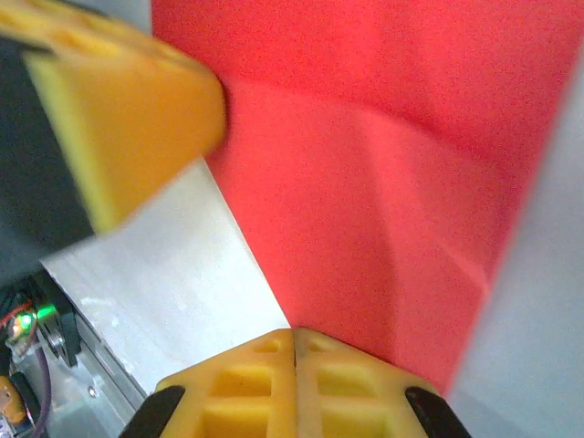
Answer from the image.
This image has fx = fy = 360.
### Camera distance of the spot at (171, 345)?
Roughly 15.9 centimetres from the viewpoint.

### Estimate the real-world distance between the spot at (376, 124) and the spot at (82, 98).
I'd say 5.0 centimetres.

### What distance separates the spot at (138, 78) from the camera?
Roughly 6.6 centimetres.

### Compute the depth of the spot at (151, 181) in camera coordinates.
Somewhere near 7.5 centimetres.

### Could you tell me how far apart the spot at (138, 78) and the spot at (441, 272) really are?
6.6 centimetres or so.

